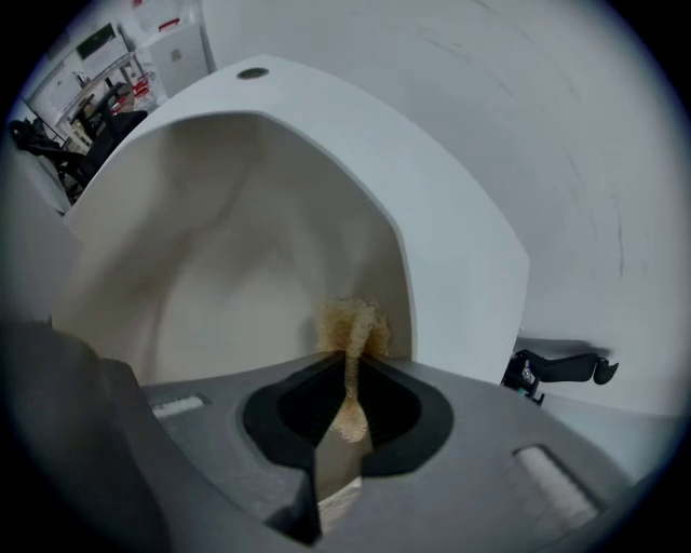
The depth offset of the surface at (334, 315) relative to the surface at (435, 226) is -11.8 cm.
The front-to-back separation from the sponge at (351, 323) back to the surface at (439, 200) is 13.2 cm.
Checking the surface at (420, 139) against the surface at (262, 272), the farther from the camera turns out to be the surface at (420, 139).
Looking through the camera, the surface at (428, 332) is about 21.0 cm away.
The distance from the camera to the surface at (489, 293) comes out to 26.0 cm.
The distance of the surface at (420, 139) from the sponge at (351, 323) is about 36.8 cm.
